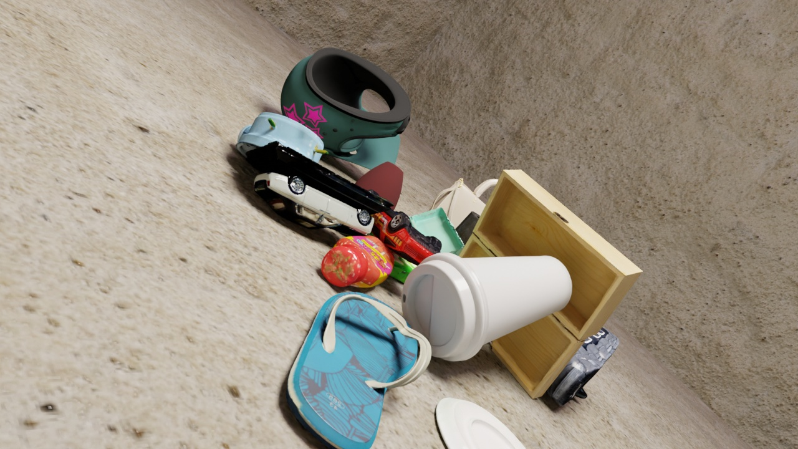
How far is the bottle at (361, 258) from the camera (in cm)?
72.4
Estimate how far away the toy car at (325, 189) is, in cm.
75.2
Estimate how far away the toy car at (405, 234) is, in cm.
83.8
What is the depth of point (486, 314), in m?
0.68
